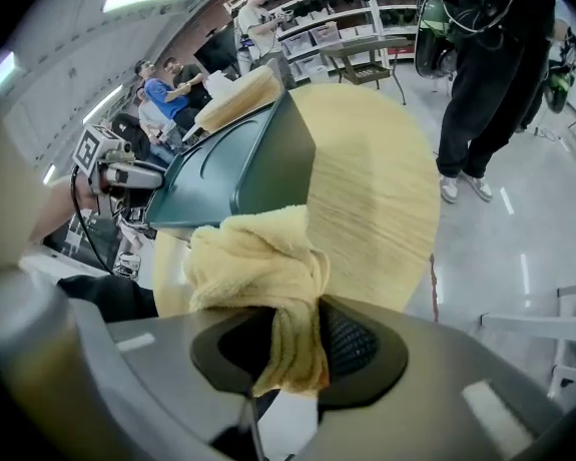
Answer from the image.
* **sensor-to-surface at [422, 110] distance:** 84.9cm
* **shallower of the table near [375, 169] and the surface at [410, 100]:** The table near [375, 169]
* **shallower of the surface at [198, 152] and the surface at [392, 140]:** The surface at [392, 140]
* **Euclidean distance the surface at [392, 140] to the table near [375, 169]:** 5.0cm
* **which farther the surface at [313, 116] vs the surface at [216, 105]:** The surface at [216, 105]
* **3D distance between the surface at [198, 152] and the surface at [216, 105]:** 17.0cm
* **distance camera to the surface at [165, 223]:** 16.3cm
